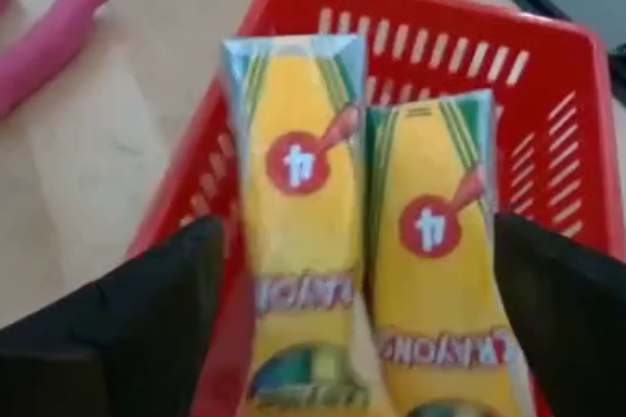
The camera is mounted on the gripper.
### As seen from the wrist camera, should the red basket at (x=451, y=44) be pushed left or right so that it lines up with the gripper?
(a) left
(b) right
(a) left

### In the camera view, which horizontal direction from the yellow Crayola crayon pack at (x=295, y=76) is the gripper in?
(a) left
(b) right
(b) right

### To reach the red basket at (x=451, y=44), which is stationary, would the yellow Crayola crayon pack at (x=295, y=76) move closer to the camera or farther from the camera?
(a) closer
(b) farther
(b) farther

